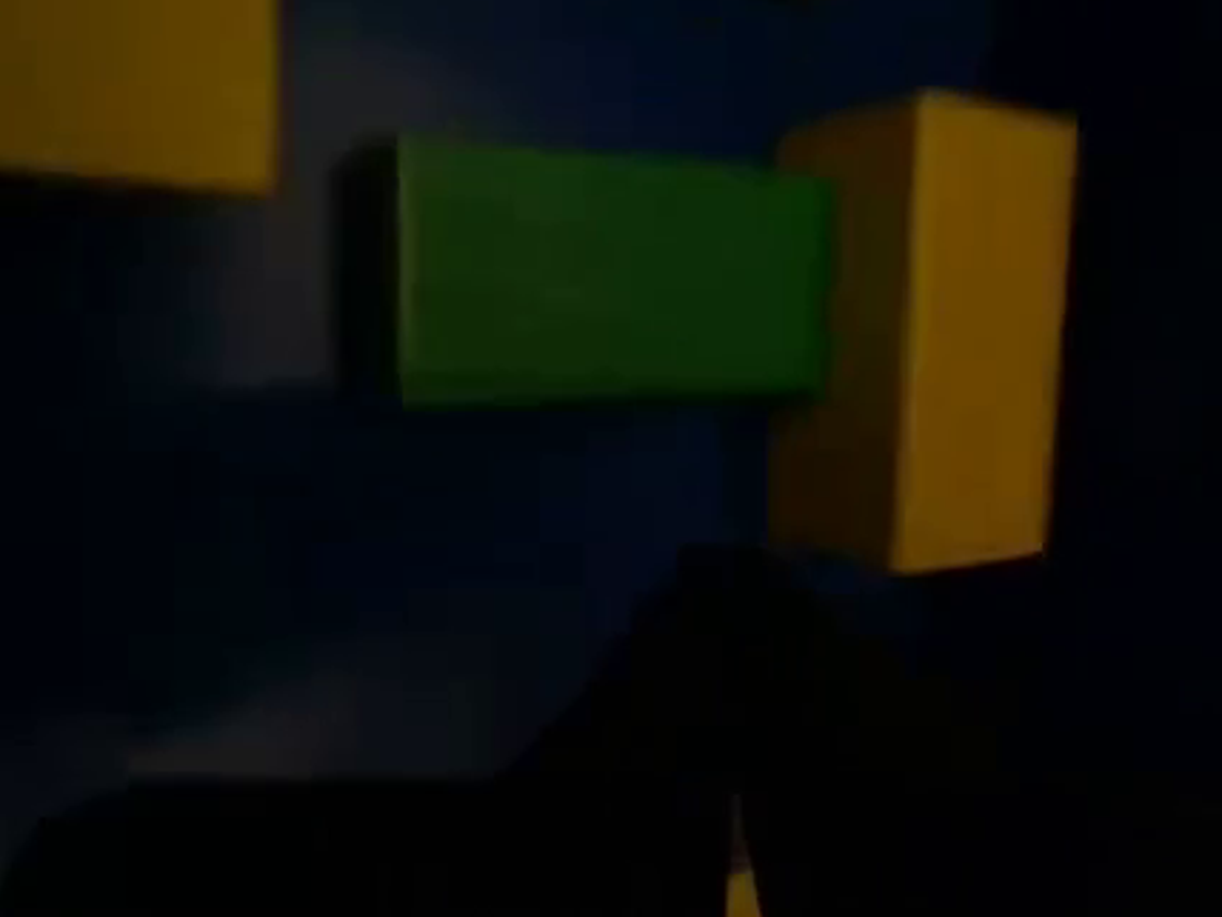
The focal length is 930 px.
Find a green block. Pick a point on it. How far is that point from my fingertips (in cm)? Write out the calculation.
Where the fingertips would meet: at (722, 586), depth ≈ 11.0 cm
Green block: at (603, 275), depth ≈ 11.4 cm
Ahead = object depth - fingertip depth = 11.4 - 11.0 = 0.4 cm
Right of the fingertips ≈ -1.4 cm
Down from the fingertips ≈ -3.7 cm
Distance = √(ahead² + right² + down²) = √(0.4² + (-1.4)² + (-3.7)²) = 4.0 cm
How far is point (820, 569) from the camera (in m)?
0.15
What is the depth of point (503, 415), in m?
0.13
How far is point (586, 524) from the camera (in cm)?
13.4
